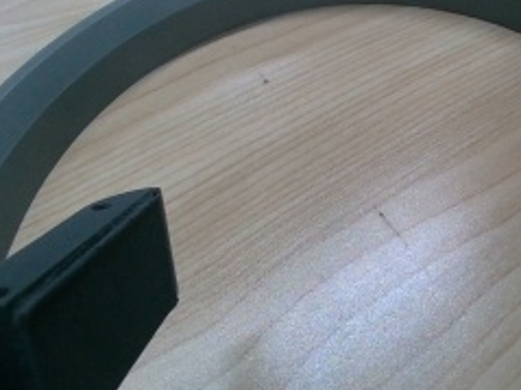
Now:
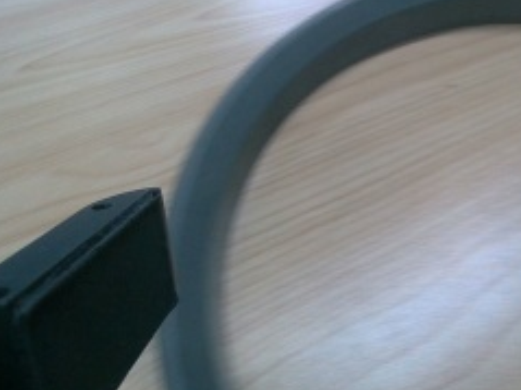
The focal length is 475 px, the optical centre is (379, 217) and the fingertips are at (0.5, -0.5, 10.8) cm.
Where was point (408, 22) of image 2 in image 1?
[214, 15]
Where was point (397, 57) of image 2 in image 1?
[210, 54]
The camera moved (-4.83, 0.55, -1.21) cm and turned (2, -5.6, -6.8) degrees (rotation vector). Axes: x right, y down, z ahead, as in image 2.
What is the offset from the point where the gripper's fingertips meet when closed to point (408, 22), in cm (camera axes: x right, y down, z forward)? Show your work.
Same point in image 1: (214, 15)
Lens distortion: small
Without the rotation = (214, 15) rotated by (-2, 5.6, 6.8) degrees = (289, 25)
Parallax in x = 289 - 408 = -119 px
Pixels from centre = 289 - 379 = -90 px
Depth = (focal length * move right - pixels from centre * move ahead) / parallax = (475 * (-4.83) - (-90) * (-1.21)) / (-119) = (-2294.25 - 108.9) / (-119) = -2403.15 / (-119) = 20.2 cm
Right of the camera = (x - centre x) * depth / focal length = (408 - 379) * 20.2 / 475 = 1.2 cm
Down from the camera = (y - centre y) * depth / focal length = (22 - 217) * 20.2 / 475 = -8.3 cm
From the fingertips = (right, down, depth) - fingertips = (1.2, -8.3, 20.2) - (0.5, -0.5, 10.8) = (0.7, -7.8, 9.4) cm
Would closing now pinch that exact spot? no
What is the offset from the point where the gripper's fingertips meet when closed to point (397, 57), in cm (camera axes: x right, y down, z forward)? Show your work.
Same point in image 1: (210, 54)
Lens distortion: small
Without the rotation = (210, 54) rotated by (-2, 5.6, 6.8) degrees = (281, 61)
Parallax in x = 281 - 397 = -116 px
Pixels from centre = 281 - 379 = -98 px
Depth = (focal length * move right - pixels from centre * move ahead) / parallax = (475 * (-4.83) - (-98) * (-1.21)) / (-116) = (-2294.25 - 118.58) / (-116) = -2412.83 / (-116) = 20.8 cm
Right of the camera = (x - centre x) * depth / focal length = (397 - 379) * 20.8 / 475 = 0.8 cm
Down from the camera = (y - centre y) * depth / focal length = (57 - 217) * 20.8 / 475 = -7.0 cm
From the fingertips = (right, down, depth) - fingertips = (0.8, -7.0, 20.8) - (0.5, -0.5, 10.8) = (0.3, -6.5, 10.0) cm
Would closing now pinch that exact spot? no
